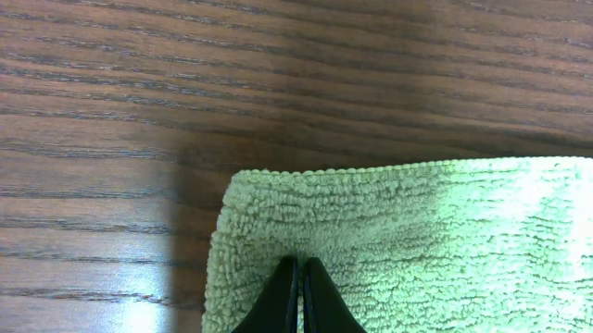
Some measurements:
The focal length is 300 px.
Say how far the cloth near x=445, y=241 is from the surface at x=136, y=80. 11.0 centimetres
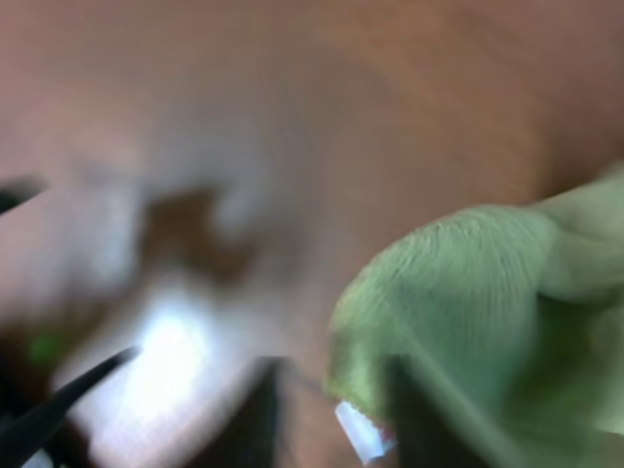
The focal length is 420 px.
Say how far the surface at x=324, y=181 is from the surface at x=347, y=186. 1.8 centimetres
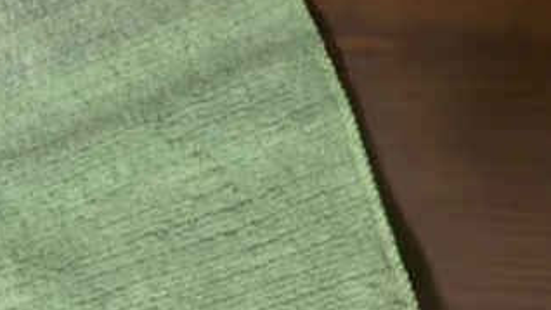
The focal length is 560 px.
Say how far the surface at x=456, y=212 is from the flat cloth near x=28, y=111. 15.7 centimetres
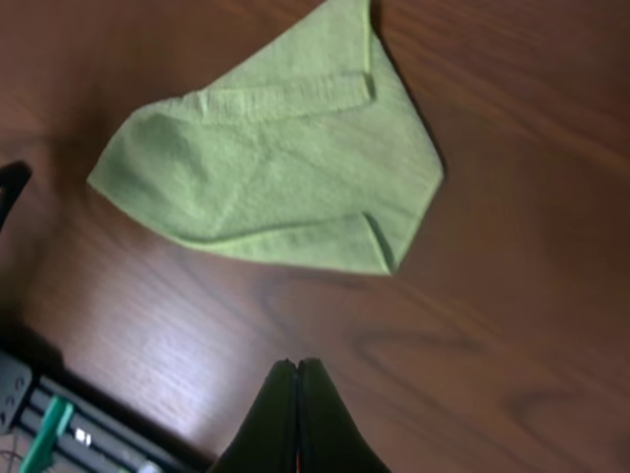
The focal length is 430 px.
Say how far the surface at x=395, y=209 is from the cloth near x=276, y=171. 11.3 centimetres
